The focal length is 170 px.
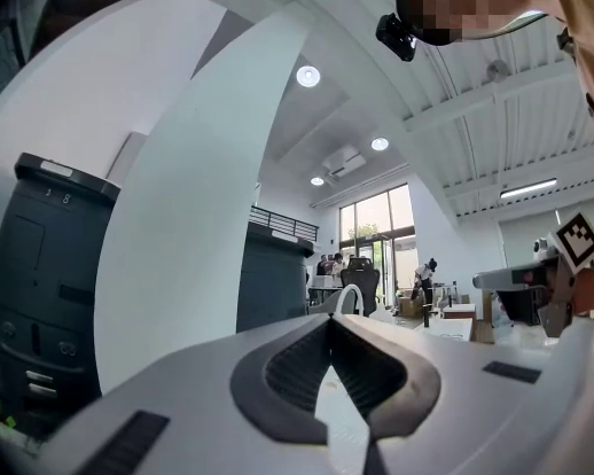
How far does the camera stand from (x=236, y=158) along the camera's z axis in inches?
12.13

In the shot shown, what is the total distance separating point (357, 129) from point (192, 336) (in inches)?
215.74

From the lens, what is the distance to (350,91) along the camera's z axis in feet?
3.659

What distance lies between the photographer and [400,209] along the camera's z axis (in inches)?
192.07

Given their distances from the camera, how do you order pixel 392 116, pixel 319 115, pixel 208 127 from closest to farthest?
pixel 208 127
pixel 392 116
pixel 319 115

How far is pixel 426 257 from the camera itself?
395.4 centimetres

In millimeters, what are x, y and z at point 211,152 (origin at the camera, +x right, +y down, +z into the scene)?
(-155, -149, 281)

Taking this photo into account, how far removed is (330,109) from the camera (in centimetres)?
389.0

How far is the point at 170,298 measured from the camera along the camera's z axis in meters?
0.217

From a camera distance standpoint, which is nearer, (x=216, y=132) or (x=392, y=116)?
(x=216, y=132)

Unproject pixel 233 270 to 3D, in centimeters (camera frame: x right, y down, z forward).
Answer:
(-10.4, 5.3, 27.8)

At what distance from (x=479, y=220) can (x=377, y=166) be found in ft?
11.361

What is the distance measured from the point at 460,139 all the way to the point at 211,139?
8.983 ft

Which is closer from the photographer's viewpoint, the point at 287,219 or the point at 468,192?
the point at 468,192

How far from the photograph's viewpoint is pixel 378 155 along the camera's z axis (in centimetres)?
502.6

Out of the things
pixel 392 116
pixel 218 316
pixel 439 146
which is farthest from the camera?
pixel 439 146

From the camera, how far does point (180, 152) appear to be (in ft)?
0.819

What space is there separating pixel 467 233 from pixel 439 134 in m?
3.320

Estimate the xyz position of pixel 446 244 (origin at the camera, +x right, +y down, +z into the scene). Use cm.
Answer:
(390.9, 23.2, 355.8)

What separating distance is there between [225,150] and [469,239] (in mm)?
5292

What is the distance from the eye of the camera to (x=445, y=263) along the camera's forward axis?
3520 millimetres

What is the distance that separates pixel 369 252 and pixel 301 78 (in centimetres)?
529.3

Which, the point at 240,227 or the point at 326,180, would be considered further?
the point at 326,180
